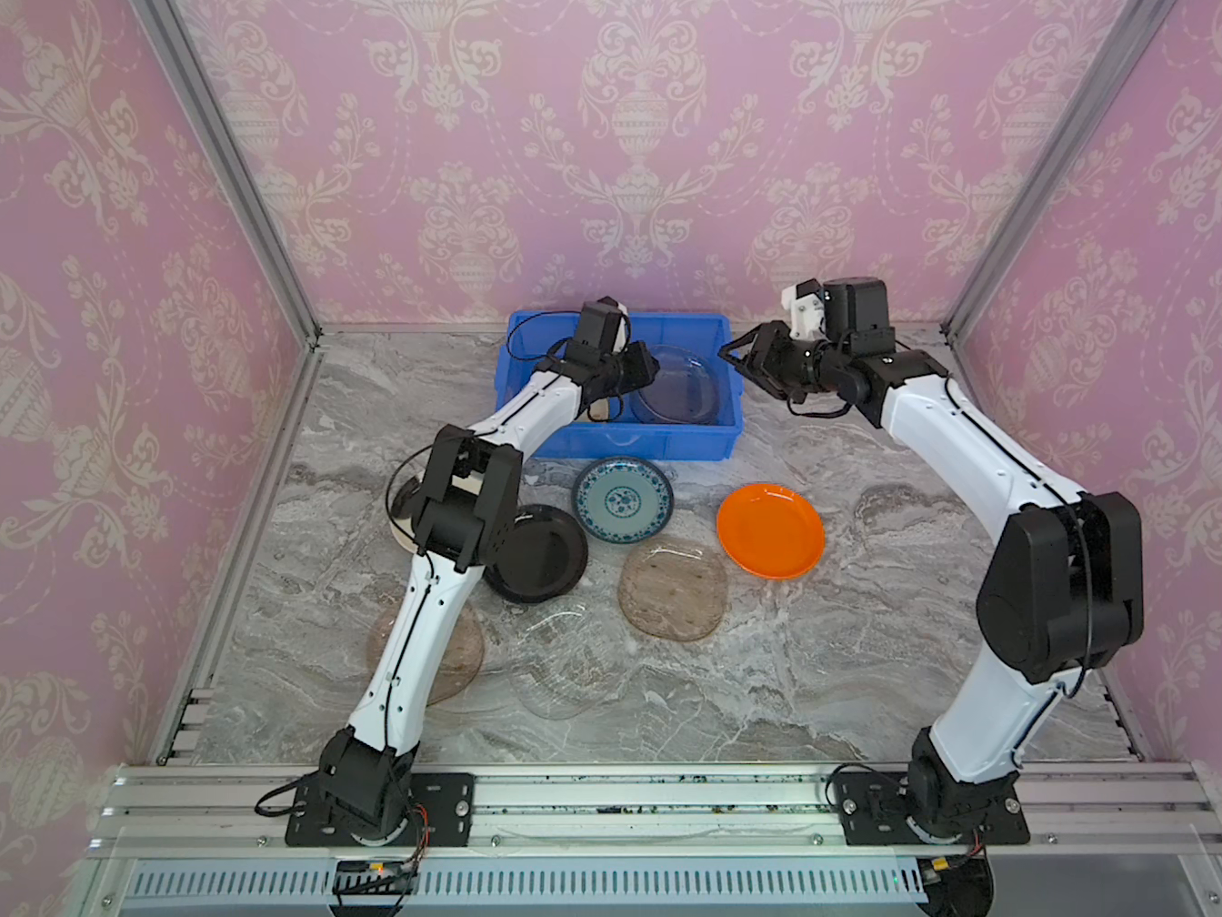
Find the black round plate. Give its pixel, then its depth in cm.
(525, 552), 93.7 cm
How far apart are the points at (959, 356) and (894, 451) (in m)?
0.323
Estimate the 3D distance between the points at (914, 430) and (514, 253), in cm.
73.7
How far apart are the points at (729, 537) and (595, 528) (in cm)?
19.0
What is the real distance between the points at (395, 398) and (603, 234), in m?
0.444
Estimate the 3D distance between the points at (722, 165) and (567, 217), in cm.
25.4
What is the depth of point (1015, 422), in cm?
111.2
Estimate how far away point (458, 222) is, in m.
1.102
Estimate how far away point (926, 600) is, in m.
0.908
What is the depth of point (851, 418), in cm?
111.3
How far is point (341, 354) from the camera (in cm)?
121.0
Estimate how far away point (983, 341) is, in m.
1.215
